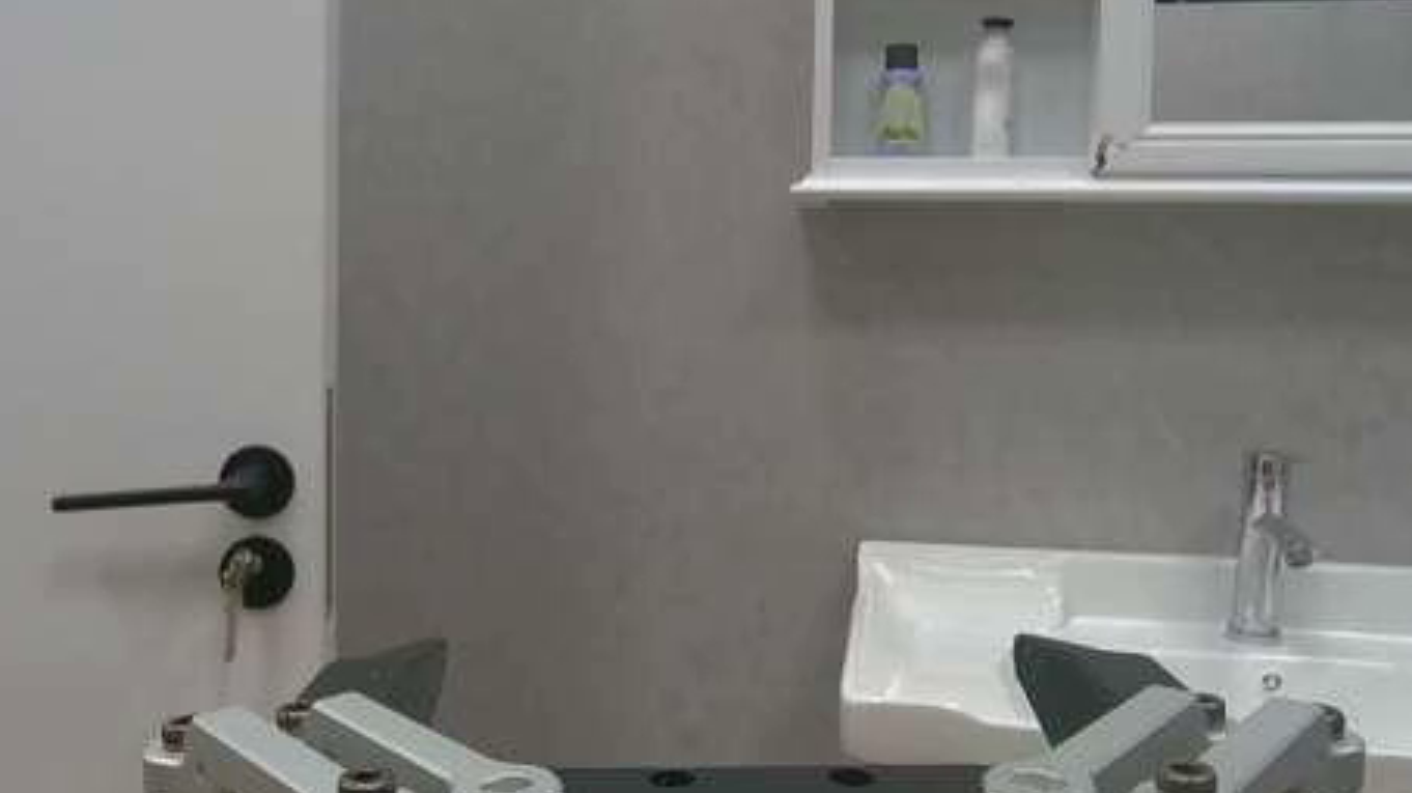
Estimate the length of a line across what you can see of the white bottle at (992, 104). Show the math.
Real span ≈ 6.3 cm
Opposite edges: (992, 20), (992, 157)
Span in the image = 157 − 20 = 137 px
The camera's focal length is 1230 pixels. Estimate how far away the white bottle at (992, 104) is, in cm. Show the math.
Distance = focal length × real span ÷ span in the image = 1230 × 6.3 ÷ 137 = 56.6 cm
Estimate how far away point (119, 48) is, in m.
0.550
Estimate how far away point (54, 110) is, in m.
0.532
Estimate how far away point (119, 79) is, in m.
0.554
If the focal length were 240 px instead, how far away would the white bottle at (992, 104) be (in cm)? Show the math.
Distance = focal length × real span ÷ span in the image = 240 × 6.3 ÷ 137 = 11.0 cm
